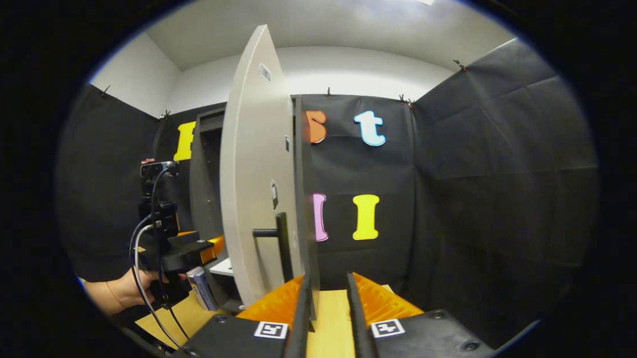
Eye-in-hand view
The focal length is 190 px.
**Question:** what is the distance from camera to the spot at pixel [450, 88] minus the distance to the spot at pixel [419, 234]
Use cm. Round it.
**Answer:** about -30 centimetres

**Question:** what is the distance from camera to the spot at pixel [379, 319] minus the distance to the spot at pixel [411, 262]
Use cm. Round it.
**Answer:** about -93 centimetres

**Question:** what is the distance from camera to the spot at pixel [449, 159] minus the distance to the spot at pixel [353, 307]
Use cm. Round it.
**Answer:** about 68 centimetres

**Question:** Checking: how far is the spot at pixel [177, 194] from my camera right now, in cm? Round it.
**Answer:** about 80 centimetres

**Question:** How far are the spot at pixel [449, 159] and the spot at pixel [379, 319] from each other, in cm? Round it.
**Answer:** about 96 centimetres

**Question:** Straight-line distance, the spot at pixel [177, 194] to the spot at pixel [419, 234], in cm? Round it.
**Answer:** about 146 centimetres

